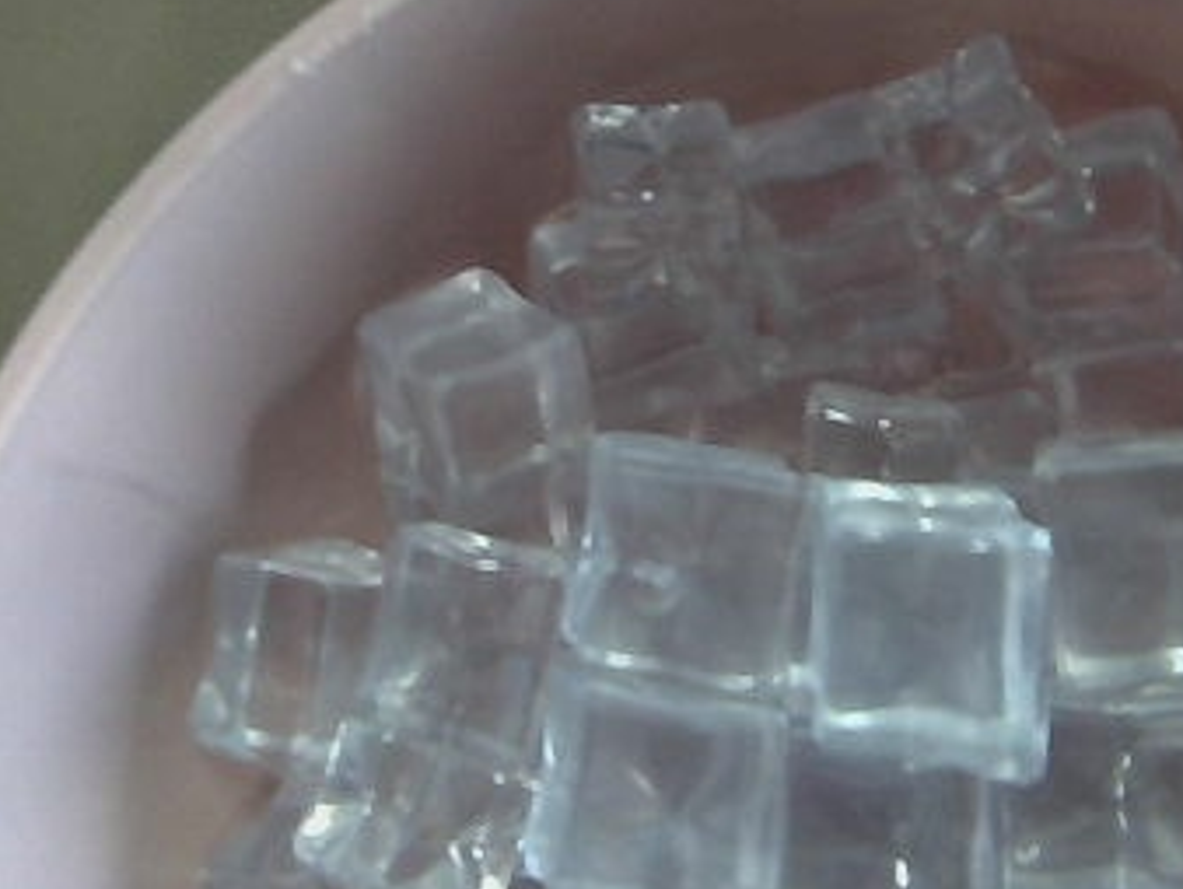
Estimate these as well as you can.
Prompt: If the camera rolled a full turn around its lens axis, which side of the image would the ice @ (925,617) be on, left or right? Format: JSON
Response: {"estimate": "right"}

Prompt: Would the test x < width / 2 evaluate to true for the ice? Format: JSON
Response: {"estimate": "no"}

